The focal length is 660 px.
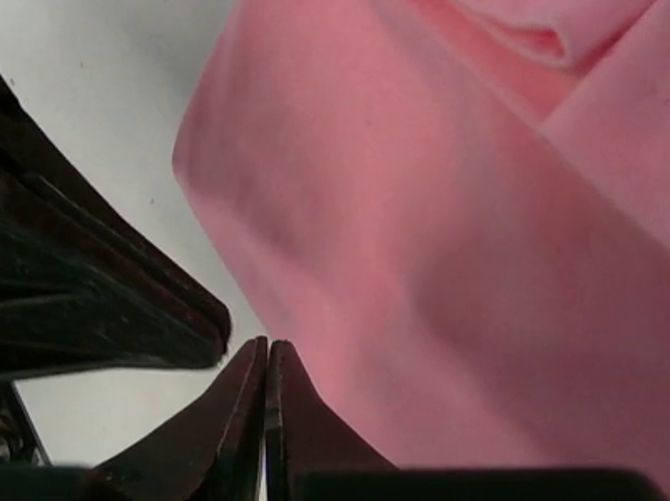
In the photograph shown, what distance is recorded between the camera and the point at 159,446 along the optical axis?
0.083 m

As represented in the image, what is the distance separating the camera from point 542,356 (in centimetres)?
16.0

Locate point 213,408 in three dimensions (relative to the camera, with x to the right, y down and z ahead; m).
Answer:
(-0.019, 0.024, 0.099)

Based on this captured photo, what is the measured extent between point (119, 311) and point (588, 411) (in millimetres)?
115

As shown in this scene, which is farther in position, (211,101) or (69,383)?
(69,383)

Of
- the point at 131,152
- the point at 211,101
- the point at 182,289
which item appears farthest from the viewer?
the point at 131,152

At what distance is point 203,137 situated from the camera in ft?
0.806

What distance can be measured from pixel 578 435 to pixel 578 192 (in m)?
0.055

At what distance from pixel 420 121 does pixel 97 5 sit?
0.683 feet

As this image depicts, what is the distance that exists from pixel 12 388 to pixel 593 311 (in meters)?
0.449

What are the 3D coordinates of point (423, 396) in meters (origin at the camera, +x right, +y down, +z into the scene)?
(0.025, 0.042, 0.187)

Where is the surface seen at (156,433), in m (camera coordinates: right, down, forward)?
(-0.025, 0.026, 0.089)

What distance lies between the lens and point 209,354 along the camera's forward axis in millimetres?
168

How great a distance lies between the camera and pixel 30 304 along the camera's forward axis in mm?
159

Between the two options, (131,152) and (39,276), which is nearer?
(39,276)

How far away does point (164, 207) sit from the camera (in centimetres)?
28.9

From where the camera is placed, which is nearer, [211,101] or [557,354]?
[557,354]

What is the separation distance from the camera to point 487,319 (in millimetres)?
171

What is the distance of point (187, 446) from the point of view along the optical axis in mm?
83

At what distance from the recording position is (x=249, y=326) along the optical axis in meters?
0.250

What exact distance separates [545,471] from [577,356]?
12.7cm

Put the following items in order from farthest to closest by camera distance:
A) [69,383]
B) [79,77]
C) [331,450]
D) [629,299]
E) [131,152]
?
1. [69,383]
2. [79,77]
3. [131,152]
4. [629,299]
5. [331,450]

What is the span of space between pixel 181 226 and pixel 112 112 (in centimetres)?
7.8
